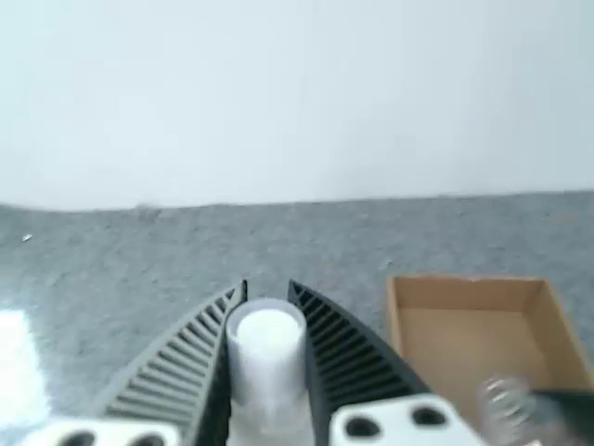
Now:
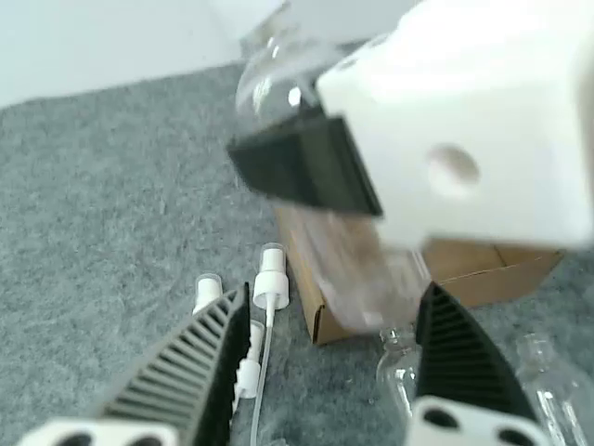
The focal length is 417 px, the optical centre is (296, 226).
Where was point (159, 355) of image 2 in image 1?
on the gripper
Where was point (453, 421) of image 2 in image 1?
on the gripper
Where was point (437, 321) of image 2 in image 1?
on the gripper
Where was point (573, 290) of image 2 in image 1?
out of view
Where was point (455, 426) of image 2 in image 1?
on the gripper
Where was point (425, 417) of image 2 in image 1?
on the gripper
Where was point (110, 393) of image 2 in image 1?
on the gripper
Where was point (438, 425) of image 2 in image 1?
on the gripper
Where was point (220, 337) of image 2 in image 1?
on the gripper
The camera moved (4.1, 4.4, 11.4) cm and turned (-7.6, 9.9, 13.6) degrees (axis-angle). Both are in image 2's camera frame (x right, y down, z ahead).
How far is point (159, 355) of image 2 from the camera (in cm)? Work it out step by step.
Match in image 1: it moves with the camera, so can't triangulate
Estimated depth ≈ 9.3 cm
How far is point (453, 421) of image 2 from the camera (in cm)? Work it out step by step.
Match in image 1: it moves with the camera, so can't triangulate
Estimated depth ≈ 7.3 cm
